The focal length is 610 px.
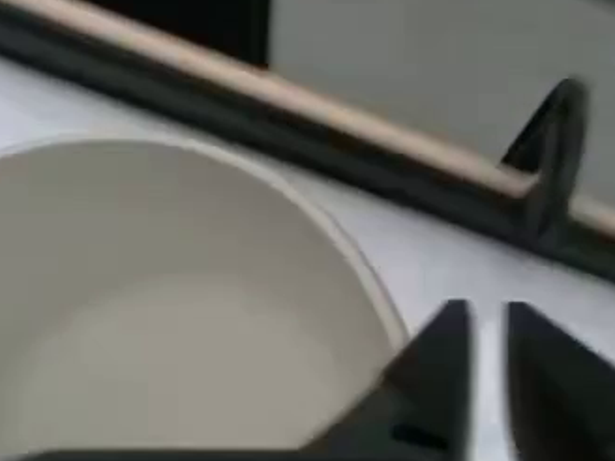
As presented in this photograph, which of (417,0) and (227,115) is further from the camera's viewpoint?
(417,0)

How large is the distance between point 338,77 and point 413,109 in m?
0.179

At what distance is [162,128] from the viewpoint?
29.7cm

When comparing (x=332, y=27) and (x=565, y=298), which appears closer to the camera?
(x=565, y=298)

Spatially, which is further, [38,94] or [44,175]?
[38,94]

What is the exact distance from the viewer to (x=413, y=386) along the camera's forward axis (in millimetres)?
70

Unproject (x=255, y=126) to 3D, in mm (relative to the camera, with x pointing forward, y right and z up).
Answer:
(285, -22, 48)

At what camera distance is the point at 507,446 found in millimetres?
241

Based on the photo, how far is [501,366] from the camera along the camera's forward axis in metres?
0.091

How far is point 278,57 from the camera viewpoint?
135.5 centimetres

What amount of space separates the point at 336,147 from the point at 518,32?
1366 mm

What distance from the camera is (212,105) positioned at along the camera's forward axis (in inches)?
11.37

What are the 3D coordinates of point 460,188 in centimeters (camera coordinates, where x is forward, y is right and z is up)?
(27.8, 7.2, 2.0)

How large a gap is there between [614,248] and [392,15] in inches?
50.68

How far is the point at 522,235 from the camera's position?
0.271 metres

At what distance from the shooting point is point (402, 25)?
143.1 centimetres

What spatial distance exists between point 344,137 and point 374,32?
47.80 inches
